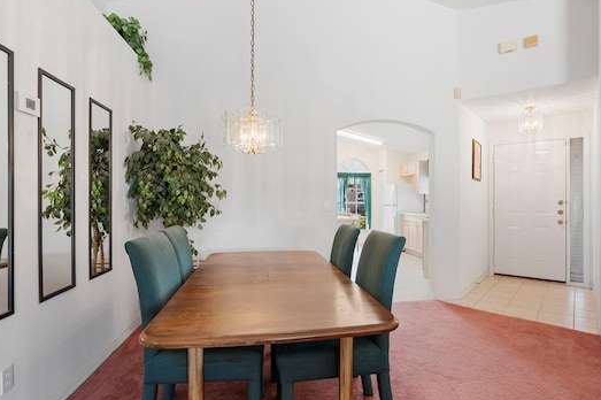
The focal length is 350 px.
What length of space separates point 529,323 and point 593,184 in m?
2.10

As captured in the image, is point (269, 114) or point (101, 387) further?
point (269, 114)

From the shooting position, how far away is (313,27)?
381 centimetres

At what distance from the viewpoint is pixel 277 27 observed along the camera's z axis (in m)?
3.78

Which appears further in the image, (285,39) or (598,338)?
(285,39)

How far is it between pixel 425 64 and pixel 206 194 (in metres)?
2.85

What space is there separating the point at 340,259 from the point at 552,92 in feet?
10.2

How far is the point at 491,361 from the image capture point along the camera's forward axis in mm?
2430

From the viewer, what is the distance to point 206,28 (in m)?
3.75

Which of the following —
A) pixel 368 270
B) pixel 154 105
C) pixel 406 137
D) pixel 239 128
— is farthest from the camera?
pixel 406 137

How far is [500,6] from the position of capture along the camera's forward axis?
3.66 meters

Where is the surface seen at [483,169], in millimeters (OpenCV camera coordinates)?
(2593, -432, 4819)

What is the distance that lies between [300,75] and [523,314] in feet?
11.1

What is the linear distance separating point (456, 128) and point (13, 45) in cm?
387

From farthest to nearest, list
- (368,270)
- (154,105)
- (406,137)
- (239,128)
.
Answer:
(406,137) > (154,105) > (239,128) > (368,270)

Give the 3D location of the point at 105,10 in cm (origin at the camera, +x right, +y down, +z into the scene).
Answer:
(-200, -194, 364)

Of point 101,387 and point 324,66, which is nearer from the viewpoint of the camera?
point 101,387

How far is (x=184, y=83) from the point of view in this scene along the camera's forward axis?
3727 millimetres

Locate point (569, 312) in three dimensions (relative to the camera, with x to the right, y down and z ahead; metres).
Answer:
(2.75, 1.14, 3.45)

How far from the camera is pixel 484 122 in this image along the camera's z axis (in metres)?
4.92

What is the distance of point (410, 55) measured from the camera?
3.92 m

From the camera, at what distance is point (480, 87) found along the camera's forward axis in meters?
3.80

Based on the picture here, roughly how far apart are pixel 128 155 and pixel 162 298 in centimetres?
187
